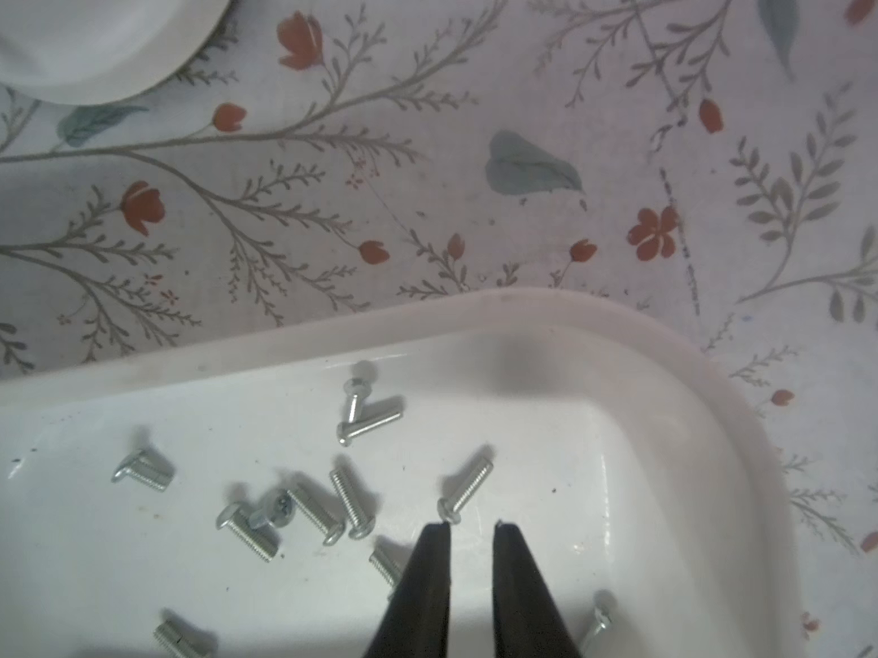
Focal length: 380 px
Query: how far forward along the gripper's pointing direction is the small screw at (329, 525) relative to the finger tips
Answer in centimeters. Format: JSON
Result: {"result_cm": 3.0}
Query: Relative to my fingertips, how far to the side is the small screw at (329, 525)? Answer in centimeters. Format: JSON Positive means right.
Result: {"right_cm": -5.2}
